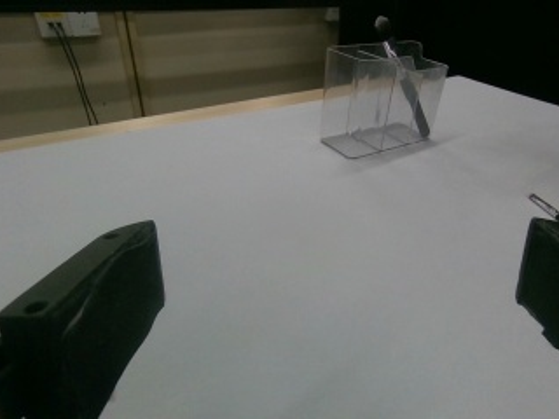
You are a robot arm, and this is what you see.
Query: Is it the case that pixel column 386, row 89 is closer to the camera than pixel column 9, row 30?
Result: yes
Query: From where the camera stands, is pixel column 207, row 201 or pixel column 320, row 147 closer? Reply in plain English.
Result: Pixel column 207, row 201 and pixel column 320, row 147 differ in depth, and the closer of them is pixel column 207, row 201.
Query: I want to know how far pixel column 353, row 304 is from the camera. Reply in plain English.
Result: The depth of pixel column 353, row 304 is 22.8 cm.
